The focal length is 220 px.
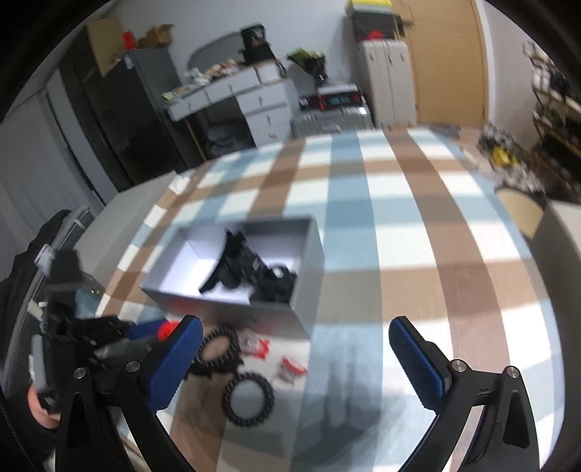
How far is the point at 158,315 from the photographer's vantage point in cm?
25.1

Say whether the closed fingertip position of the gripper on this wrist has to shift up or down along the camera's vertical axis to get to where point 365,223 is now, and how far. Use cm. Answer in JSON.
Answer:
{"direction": "up", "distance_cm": 7.2}

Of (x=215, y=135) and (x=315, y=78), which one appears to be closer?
(x=315, y=78)

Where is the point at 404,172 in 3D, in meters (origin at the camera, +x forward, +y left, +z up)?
(0.323, -0.177, 0.132)

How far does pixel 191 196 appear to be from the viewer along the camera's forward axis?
0.467m

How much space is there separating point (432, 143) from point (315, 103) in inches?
39.80

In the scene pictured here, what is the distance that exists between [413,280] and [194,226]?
0.820 ft

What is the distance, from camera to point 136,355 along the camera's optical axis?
0.481 feet

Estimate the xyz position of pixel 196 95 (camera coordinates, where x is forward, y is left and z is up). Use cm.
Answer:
(118.9, 72.1, 112.4)

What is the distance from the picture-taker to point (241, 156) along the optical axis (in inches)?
21.76

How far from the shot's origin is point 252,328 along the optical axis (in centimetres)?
19.3

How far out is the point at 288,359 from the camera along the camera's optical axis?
0.542ft

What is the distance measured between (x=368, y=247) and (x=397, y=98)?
1.332m

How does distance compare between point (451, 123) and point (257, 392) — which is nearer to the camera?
point (257, 392)

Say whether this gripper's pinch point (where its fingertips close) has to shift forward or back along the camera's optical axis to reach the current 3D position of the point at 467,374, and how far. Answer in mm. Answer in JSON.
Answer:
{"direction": "back", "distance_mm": 75}

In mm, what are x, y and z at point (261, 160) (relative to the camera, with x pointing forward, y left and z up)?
(490, 82, 215)

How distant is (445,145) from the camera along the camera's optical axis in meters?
0.362

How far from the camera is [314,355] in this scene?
17.8 centimetres

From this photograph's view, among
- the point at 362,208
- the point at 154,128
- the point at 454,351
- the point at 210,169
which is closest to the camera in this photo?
the point at 454,351

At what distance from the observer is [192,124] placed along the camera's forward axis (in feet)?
5.138

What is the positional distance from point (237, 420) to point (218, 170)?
0.542 metres

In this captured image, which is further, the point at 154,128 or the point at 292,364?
the point at 154,128

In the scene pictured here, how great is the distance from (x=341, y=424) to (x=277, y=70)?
5.466 ft

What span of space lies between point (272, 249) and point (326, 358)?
131 mm

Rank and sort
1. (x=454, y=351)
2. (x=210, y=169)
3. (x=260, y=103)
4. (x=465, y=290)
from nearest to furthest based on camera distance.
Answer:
1. (x=454, y=351)
2. (x=465, y=290)
3. (x=210, y=169)
4. (x=260, y=103)

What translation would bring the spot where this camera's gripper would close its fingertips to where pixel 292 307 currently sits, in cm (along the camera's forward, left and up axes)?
(1.6, 0.4, 0.0)

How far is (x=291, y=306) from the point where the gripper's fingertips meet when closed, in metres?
0.016
